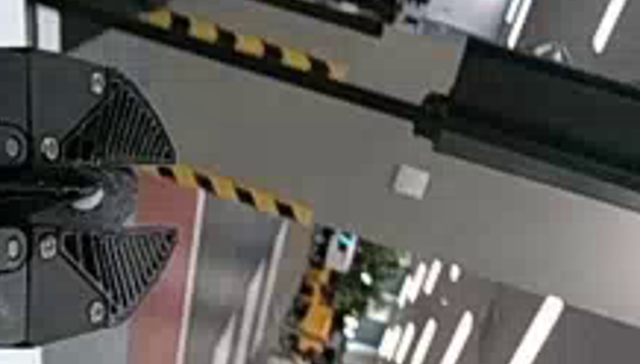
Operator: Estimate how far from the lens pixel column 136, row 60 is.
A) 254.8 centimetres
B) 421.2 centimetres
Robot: A
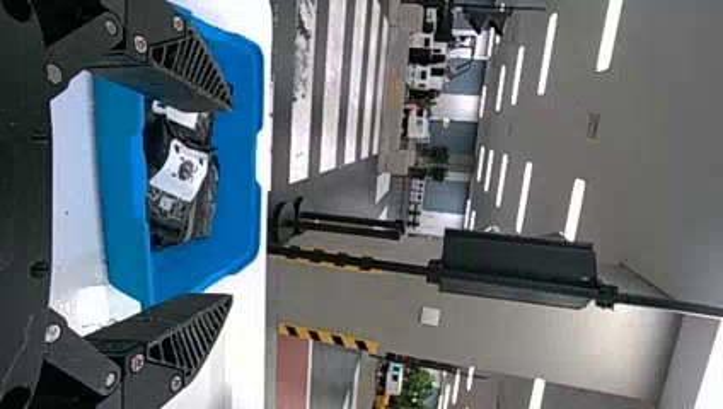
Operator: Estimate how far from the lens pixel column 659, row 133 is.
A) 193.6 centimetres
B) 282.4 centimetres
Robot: B
